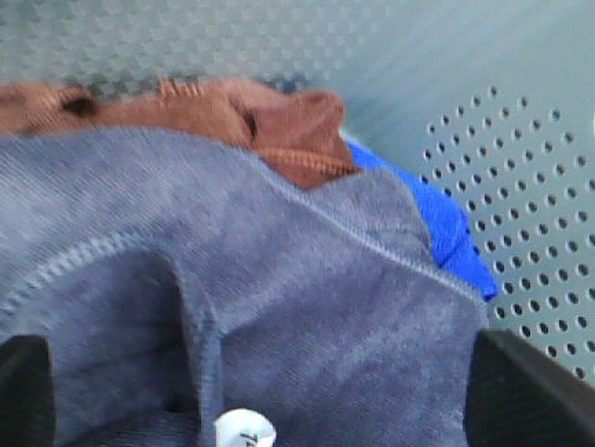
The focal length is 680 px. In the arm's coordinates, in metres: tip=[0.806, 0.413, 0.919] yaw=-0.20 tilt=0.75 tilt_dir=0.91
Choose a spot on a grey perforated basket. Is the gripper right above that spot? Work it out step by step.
Grey perforated basket: pixel (537, 249)
Spot straight below the gripper: (114, 392)
Error right in the picture: about 0.176 m
Error up in the picture: about 0.063 m
Picture right, in the arm's axes = (cos(yaw), sin(yaw)) = (cos(-0.20), sin(-0.20)) = (0.980, -0.199)
Picture up, in the arm's axes = (-sin(yaw), cos(yaw)) = (0.199, 0.980)
Move = error right * picture right + error up * picture up = 0.176 * (0.980, -0.199) + 0.063 * (0.199, 0.980) = (0.185, 0.027) m
Goal = tip + move = (0.806, 0.413) + (0.185, 0.027) = (0.991, 0.440) m
Distance to move = sqrt(0.185^2 + 0.027^2) = 0.187 m
Lined up (within 0.02 m)? 0.187 >= 0.02, so no
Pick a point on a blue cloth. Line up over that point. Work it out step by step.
Blue cloth: pixel (448, 235)
Spot straight below the gripper: (114, 392)
Error right in the picture: about 0.156 m
Error up in the picture: about 0.075 m
Picture right, in the arm's axes = (cos(yaw), sin(yaw)) = (cos(-0.20), sin(-0.20)) = (0.980, -0.199)
Picture up, in the arm's axes = (-sin(yaw), cos(yaw)) = (0.199, 0.980)
Move = error right * picture right + error up * picture up = 0.156 * (0.980, -0.199) + 0.075 * (0.199, 0.980) = (0.168, 0.042) m
Goal = tip + move = (0.806, 0.413) + (0.168, 0.042) = (0.974, 0.455) m
Distance to move = sqrt(0.168^2 + 0.042^2) = 0.173 m
Lined up already (within 0.02 m)? 0.173 >= 0.02, so no
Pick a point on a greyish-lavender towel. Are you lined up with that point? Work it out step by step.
Greyish-lavender towel: pixel (167, 318)
Spot straight below the gripper: (114, 392)
Error right in the picture: about 0.013 m
Error up in the picture: about 0.024 m
Picture right, in the arm's axes = (cos(yaw), sin(yaw)) = (cos(-0.20), sin(-0.20)) = (0.980, -0.199)
Picture up, in the arm's axes = (-sin(yaw), cos(yaw)) = (0.199, 0.980)
Move = error right * picture right + error up * picture up = 0.013 * (0.980, -0.199) + 0.024 * (0.199, 0.980) = (0.018, 0.021) m
Goal = tip + move = (0.806, 0.413) + (0.018, 0.021) = (0.824, 0.434) m
Distance to move = sqrt(0.018^2 + 0.021^2) = 0.028 m
Lined up (within 0.02 m)? 0.028 >= 0.02, so no
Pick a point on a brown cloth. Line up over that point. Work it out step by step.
Brown cloth: pixel (222, 115)
Spot straight below the gripper: (114, 392)
Error right in the picture: about 0.035 m
Error up in the picture: about 0.105 m
Picture right, in the arm's axes = (cos(yaw), sin(yaw)) = (cos(-0.20), sin(-0.20)) = (0.980, -0.199)
Picture up, in the arm's axes = (-sin(yaw), cos(yaw)) = (0.199, 0.980)
Move = error right * picture right + error up * picture up = 0.035 * (0.980, -0.199) + 0.105 * (0.199, 0.980) = (0.055, 0.096) m
Goal = tip + move = (0.806, 0.413) + (0.055, 0.096) = (0.861, 0.509) m
Distance to move = sqrt(0.055^2 + 0.096^2) = 0.111 m
Lined up already (within 0.02 m)? 0.111 >= 0.02, so no
